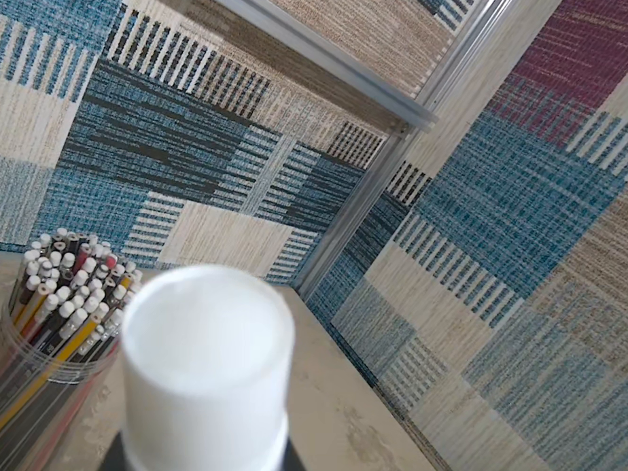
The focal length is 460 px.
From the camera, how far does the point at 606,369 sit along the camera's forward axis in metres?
0.70

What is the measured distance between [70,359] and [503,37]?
801 mm

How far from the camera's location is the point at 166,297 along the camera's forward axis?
0.202 ft

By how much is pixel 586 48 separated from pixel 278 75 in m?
0.44

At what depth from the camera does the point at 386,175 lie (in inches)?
35.46

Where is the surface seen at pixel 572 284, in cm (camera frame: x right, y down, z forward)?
(33.1, 5.6, 72.6)

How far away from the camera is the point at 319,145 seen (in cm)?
78.6

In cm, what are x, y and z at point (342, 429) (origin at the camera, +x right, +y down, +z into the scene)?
(2.8, 24.0, 66.0)

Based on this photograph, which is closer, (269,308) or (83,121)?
(269,308)

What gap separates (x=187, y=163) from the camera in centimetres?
63.3

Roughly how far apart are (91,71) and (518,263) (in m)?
0.65

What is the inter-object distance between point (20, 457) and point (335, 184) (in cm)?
67.8

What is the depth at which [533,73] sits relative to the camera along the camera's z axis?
2.561 feet

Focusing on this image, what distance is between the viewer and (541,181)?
76.0 cm

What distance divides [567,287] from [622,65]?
288 millimetres

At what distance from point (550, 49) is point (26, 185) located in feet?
2.52

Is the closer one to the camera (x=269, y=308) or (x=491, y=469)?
(x=269, y=308)

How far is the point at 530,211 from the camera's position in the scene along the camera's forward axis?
0.76 metres

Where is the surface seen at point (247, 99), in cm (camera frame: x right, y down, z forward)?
(-9.9, -18.3, 63.6)

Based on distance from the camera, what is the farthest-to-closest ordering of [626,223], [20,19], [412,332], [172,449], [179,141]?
[412,332] > [626,223] > [179,141] > [20,19] > [172,449]

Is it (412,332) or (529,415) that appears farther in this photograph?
(412,332)

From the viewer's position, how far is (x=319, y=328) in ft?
2.79

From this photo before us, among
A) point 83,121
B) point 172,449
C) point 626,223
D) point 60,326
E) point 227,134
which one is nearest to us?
point 172,449
